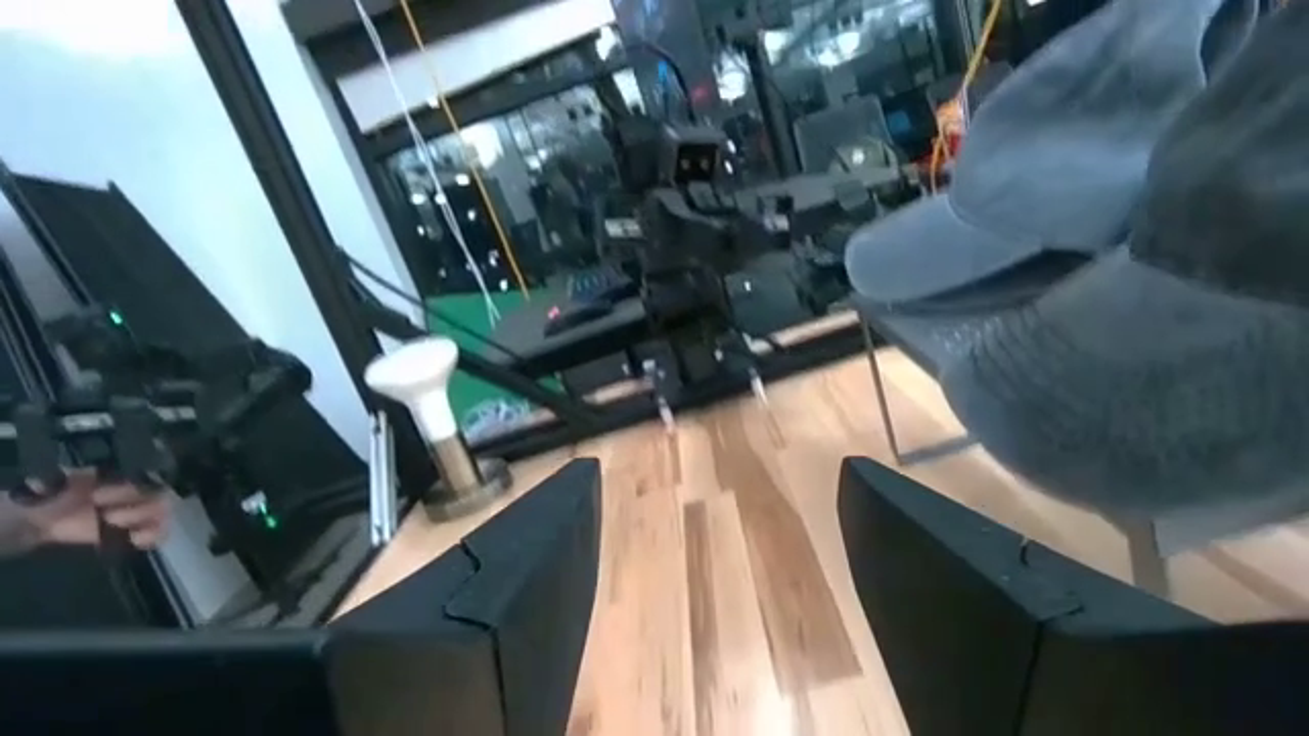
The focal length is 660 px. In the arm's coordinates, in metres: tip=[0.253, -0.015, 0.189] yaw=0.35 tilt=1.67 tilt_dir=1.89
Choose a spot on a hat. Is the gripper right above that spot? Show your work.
Hat: at (1130, 387)
Where the gripper would land: below the image
Offset right in the image ≈ 0.109 m
Offset up in the image ≈ 0.073 m
Image right, in the arm's axes = (cos(yaw), sin(yaw)) = (cos(0.35), sin(0.35)) = (0.939, 0.343)
Image up, in the arm's axes = (-sin(yaw), cos(yaw)) = (-0.343, 0.939)
Move = offset right * image right + offset up * image up = 0.109 * (0.939, 0.343) + 0.073 * (-0.343, 0.939) = (0.077, 0.106) m
Target = tip + move = (0.253, -0.015) + (0.077, 0.106) = (0.330, 0.091) m
Distance to move = sqrt(0.077^2 + 0.106^2) = 0.131 m
Lined up (within 0.02 m)? 0.131 >= 0.02, so no
